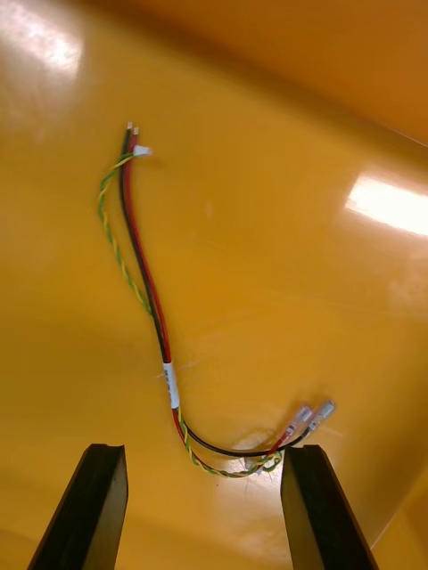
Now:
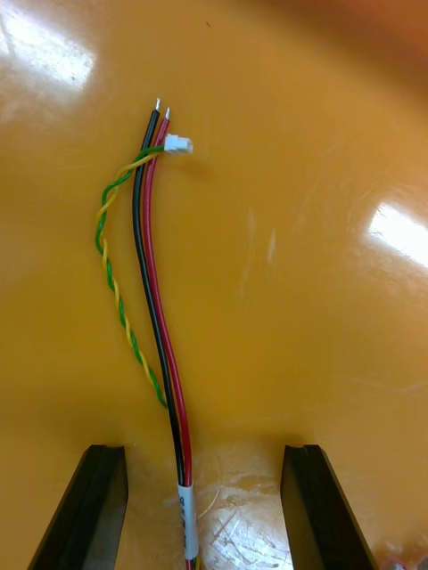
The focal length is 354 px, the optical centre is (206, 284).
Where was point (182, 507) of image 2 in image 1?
[166, 376]
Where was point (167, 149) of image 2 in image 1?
[135, 155]
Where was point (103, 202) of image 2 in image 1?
[101, 189]
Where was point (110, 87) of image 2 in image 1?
[98, 117]
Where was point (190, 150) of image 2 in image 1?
[150, 154]
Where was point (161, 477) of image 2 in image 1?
[153, 359]
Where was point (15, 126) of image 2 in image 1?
[43, 146]
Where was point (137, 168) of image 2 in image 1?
[120, 167]
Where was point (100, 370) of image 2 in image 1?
[109, 294]
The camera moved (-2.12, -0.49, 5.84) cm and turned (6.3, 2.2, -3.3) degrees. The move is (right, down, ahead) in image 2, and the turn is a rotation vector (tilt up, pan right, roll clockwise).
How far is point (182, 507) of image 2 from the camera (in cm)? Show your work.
Match in image 1: (166, 376)
Lens distortion: small
With the camera's turn undone = (166, 376) rotated by (-6.3, -2.2, 3.3) degrees = (144, 417)
Disparity in y = 417 − 507 = -90 px
Pixels from centre = 417 − 284 = 133 px
Depth = (focal length × move down − pixels from centre × move ahead) ÷ disparity = (354 × (-0.49) − 133 × 5.84) ÷ (-90) = (-173.46 − 776.72) ÷ (-90) = -950.18 ÷ (-90) = 10.6 cm
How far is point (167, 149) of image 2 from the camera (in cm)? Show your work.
Match in image 1: (135, 155)
Lens distortion: small
With the camera's turn undone = (135, 155) rotated by (-6.3, -2.2, 3.3) degrees = (130, 193)
Disparity in y = 193 − 149 = 44 px
Pixels from centre = 193 − 284 = -91 px
Depth = (focal length × move down − pixels from centre × move ahead) ÷ disparity = (354 × (-0.49) − (-91) × 5.84) ÷ 44 = (-173.46 − (-531.44)) ÷ 44 = 357.98 ÷ 44 = 8.1 cm
